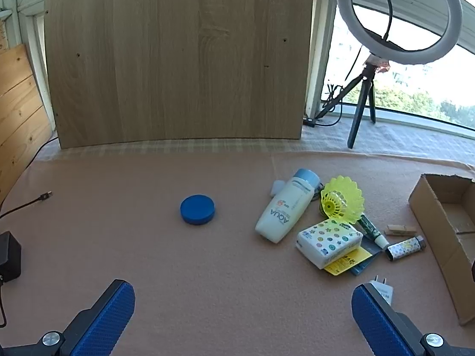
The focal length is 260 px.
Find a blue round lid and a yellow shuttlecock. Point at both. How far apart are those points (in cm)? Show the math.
Blue round lid: at (198, 209), depth ~ 35.8 cm
Yellow shuttlecock: at (343, 201), depth ~ 34.1 cm
Offset in the image plane ~ 19.8 cm
Depth offset = 35.8 - 34.1 = 1.7 cm
Straight-line distance = sqrt(offset in the image plane**2 + depth offset**2) = sqrt(19.8**2 + 1.7**2) = 19.9 cm
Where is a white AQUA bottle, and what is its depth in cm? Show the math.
Position in the image: (283, 208)
Edges: (276, 195), (301, 214)
Size in the image = sqrt((301 - 276)**2 + (214 - 195)**2) = 31 px
True size ~ 4.5 cm
Depth = focal length * true size / size in the image = 260 * 4.5 / 31 = 37.7 cm
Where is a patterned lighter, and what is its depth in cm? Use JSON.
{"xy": [406, 248], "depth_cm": 33.3}
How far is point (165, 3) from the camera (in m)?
0.338
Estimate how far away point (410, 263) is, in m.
0.327
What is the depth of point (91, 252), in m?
0.300
